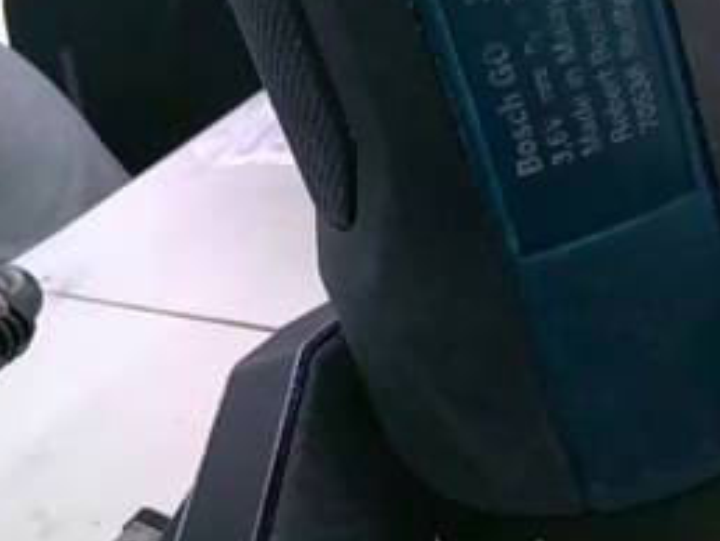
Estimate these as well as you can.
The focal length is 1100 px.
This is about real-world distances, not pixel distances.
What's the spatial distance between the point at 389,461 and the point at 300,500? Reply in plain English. Estimated: 0.6 inches.
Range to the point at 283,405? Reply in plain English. The point at 283,405 sits about 2.9 inches away.
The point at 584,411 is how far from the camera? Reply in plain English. Around 2.7 inches.
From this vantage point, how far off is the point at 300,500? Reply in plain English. Around 2.7 inches.
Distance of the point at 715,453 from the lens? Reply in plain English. The depth is 2.8 inches.
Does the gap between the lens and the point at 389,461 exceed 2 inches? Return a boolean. True
